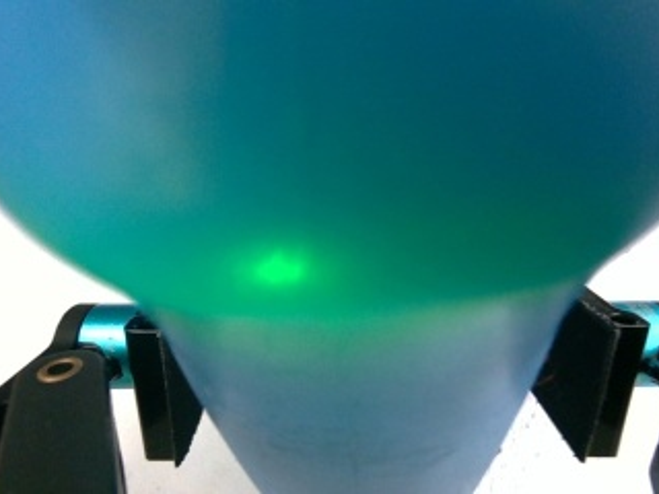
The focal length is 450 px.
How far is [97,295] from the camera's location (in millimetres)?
205

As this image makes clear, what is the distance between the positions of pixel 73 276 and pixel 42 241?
35mm

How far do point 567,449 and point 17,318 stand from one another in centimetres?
23.3

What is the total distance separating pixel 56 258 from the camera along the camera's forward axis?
8.74 inches

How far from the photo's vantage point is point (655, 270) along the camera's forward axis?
0.630 feet

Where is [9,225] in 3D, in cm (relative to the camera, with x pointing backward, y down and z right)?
(-23.9, -1.2, -17.7)

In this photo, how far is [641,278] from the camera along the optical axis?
190 mm

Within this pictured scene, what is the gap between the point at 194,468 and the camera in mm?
156

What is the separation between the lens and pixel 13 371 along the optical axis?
0.18 meters

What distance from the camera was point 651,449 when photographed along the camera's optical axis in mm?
151

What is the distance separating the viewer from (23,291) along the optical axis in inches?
8.30

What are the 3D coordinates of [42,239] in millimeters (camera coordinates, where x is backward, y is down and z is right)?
(-230, -4, -152)

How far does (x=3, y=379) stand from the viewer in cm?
18.3

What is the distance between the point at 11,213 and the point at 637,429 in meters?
0.31

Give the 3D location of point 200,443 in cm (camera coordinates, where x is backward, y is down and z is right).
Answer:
(-16.1, 7.2, -4.7)
